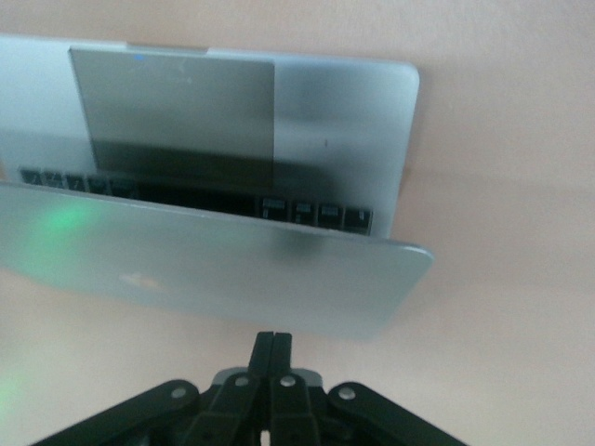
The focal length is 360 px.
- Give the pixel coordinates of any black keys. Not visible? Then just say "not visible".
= column 307, row 213
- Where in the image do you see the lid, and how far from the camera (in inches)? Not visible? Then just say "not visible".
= column 232, row 269, 9.1 inches
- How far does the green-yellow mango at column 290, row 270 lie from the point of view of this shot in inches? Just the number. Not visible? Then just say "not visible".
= not visible
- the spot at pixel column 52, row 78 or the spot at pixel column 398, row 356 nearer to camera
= spot at pixel column 52, row 78
